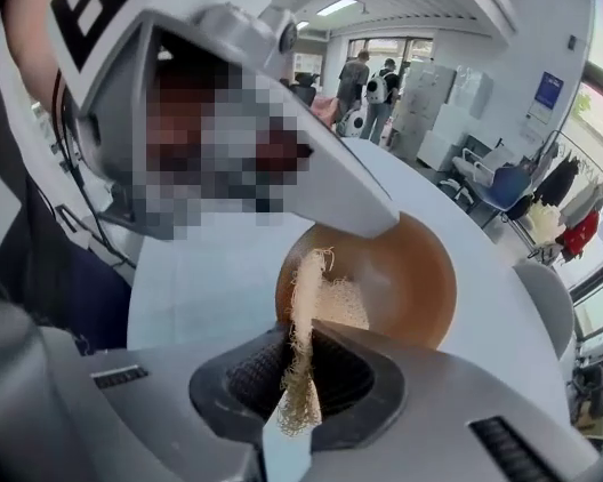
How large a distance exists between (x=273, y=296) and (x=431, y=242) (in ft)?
0.551

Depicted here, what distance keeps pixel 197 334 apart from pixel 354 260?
0.182 m

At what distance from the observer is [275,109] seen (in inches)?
2.07

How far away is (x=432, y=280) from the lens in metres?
0.097

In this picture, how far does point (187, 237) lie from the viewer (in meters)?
0.233

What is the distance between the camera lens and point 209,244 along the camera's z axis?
0.752 feet

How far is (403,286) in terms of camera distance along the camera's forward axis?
108mm

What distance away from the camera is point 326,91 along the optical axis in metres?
3.897

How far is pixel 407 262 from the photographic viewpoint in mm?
104

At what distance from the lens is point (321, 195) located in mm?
80

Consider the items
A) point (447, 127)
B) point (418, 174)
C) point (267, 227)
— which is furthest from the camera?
point (447, 127)

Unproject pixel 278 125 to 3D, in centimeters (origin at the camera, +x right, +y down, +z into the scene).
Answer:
(-0.9, -4.3, 5.6)

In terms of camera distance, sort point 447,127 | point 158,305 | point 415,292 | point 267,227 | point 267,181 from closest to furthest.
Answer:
point 267,181 → point 415,292 → point 158,305 → point 267,227 → point 447,127

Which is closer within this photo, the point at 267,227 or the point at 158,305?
the point at 158,305

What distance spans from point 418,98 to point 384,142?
3.437 feet

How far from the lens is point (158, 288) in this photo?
18.2 centimetres

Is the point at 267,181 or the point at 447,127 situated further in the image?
the point at 447,127

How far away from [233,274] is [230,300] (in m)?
0.034

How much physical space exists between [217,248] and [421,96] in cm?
359.4

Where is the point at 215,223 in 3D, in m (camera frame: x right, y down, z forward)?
(-0.137, -0.027, 0.254)

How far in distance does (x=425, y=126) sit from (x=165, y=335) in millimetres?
3549

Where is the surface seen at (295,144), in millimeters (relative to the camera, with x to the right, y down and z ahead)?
(-2, -37, 60)
